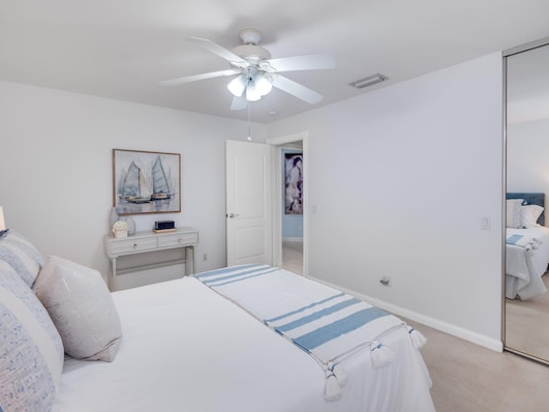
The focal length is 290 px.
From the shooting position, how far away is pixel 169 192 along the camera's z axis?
13.0 ft

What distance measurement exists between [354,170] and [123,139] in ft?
9.31

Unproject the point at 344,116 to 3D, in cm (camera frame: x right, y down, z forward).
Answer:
(87, -110, 350)

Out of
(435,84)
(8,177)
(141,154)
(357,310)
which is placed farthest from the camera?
(141,154)

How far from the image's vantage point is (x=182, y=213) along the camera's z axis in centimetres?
409

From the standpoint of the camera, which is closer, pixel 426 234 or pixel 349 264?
pixel 426 234

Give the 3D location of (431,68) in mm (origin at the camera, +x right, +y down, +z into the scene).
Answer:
(1433, -1247, 2533)

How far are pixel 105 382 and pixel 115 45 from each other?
87.8 inches

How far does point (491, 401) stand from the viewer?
1799 mm

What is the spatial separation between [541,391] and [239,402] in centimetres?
213

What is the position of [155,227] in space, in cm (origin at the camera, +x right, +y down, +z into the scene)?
(-149, 26, 375)

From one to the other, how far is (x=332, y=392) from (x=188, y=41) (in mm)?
2292

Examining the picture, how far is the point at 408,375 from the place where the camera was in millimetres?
1396

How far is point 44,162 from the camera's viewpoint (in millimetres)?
3227

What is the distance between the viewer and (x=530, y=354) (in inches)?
85.9

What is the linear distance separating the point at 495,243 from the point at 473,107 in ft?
3.80

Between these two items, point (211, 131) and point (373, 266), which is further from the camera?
point (211, 131)

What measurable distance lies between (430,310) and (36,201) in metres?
4.19

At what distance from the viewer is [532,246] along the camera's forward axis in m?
2.20

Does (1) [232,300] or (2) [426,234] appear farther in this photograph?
(2) [426,234]

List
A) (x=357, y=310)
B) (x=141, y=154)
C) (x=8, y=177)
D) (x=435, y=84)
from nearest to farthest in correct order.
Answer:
(x=357, y=310)
(x=435, y=84)
(x=8, y=177)
(x=141, y=154)

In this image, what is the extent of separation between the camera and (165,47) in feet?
7.25

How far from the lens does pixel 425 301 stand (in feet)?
9.22
